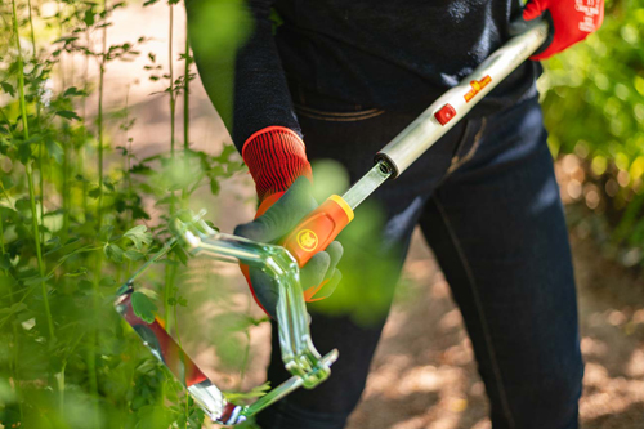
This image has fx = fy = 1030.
Q1. How wide should I open the fingers to get around the metal hoe head in millimeters?
A1. Just about 159 mm.

Q2. What gripper opening do I need for the orange handle grip in millimeters?
A2. 37 mm, roughly.

Q3. Find the depth of the orange handle grip. (in millimeters)
A3. That's 1091 mm.

